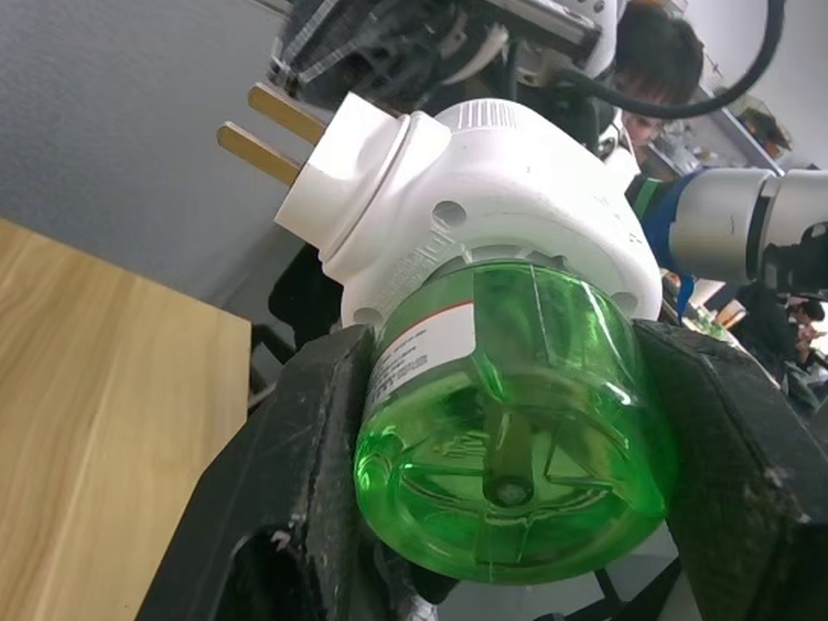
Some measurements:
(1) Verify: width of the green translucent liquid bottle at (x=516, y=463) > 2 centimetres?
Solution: Yep.
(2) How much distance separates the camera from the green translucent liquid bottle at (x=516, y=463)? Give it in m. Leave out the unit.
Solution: 0.081
